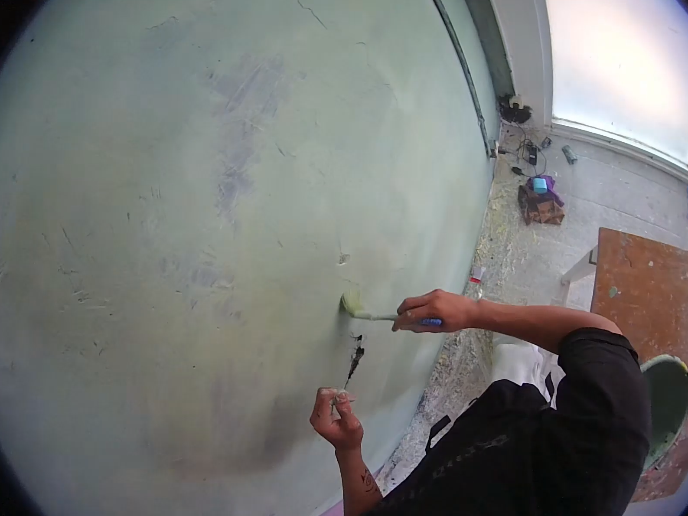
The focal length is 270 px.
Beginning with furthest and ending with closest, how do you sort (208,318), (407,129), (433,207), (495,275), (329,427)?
1. (495,275)
2. (433,207)
3. (407,129)
4. (329,427)
5. (208,318)

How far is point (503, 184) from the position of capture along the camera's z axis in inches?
52.22

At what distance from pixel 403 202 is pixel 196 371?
1.709 ft

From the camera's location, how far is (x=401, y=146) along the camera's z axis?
1.694 feet

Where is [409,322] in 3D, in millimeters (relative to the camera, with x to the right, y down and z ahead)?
(106, 106, 419)

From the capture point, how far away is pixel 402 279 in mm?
680

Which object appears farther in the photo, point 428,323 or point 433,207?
point 433,207

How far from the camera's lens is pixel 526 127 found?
3.976 ft

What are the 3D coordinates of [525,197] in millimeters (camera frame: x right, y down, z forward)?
(1007, -344, 1208)

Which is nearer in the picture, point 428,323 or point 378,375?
point 428,323

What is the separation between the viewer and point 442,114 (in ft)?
2.055

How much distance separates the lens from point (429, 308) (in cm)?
40.3

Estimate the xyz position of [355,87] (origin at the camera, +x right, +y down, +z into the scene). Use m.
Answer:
(0.014, -0.276, 0.368)

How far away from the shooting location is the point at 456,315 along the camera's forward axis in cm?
38.7

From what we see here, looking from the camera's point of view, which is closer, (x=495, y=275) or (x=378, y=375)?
(x=378, y=375)

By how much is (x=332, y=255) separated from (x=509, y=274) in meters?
1.207

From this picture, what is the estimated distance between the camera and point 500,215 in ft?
4.311

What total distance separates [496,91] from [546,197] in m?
0.663

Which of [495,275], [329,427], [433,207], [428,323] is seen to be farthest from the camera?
[495,275]

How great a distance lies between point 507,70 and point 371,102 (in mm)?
1142

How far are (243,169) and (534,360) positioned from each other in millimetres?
771

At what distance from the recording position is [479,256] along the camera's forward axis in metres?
1.339

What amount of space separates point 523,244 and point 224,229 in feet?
4.758
